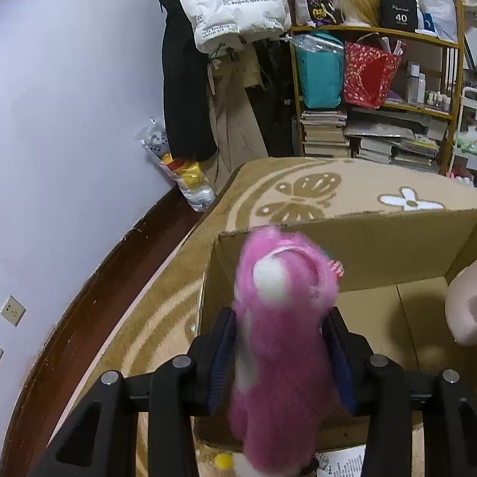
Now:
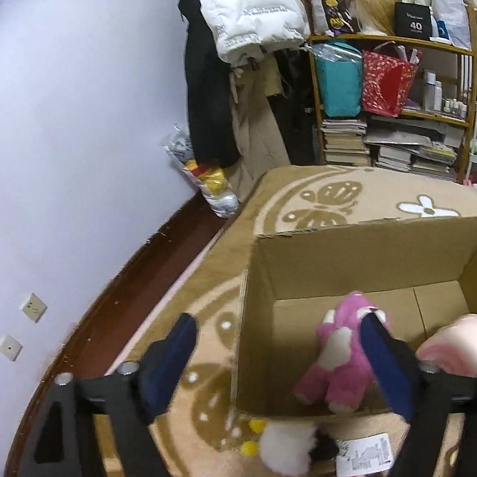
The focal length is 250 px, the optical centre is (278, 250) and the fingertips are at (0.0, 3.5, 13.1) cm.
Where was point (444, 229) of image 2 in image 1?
[432, 223]
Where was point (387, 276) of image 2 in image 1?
[368, 273]
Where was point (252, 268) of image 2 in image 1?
[212, 270]
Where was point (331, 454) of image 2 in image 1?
[311, 467]
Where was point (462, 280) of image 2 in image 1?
[449, 276]
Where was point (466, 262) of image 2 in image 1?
[454, 257]
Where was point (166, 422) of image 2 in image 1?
[140, 432]
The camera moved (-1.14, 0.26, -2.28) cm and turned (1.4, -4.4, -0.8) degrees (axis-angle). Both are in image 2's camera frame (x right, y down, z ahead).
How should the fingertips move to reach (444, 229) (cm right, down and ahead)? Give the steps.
Same point in image 1: (432, 223)
Lens distortion: too large to triangulate
Depth ≈ 19.8 cm
Right of the camera ≈ 15.7 cm
Down from the camera ≈ -1.9 cm
Offset = (right, down, depth) − fingertips = (15.7, -1.9, 19.8) − (0.0, 3.5, 13.1) = (15.7, -5.4, 6.7) cm
Would closing now pinch that exact spot? no
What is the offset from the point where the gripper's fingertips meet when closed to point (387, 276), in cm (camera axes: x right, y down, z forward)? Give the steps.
Same point in image 1: (368, 273)
Lens distortion: small
With the camera's turn undone = (368, 273) rotated by (-1.4, 4.4, 0.8) degrees = (390, 281)
Disparity in y = 281 − 276 = 5 px, too small to triangulate
Depth ≈ 25.1 cm
Right of the camera ≈ 11.7 cm
Down from the camera ≈ 2.9 cm
Offset = (right, down, depth) − fingertips = (11.7, 2.9, 25.1) − (0.0, 3.5, 13.1) = (11.7, -0.6, 12.0) cm
Would closing now pinch that exact spot? no
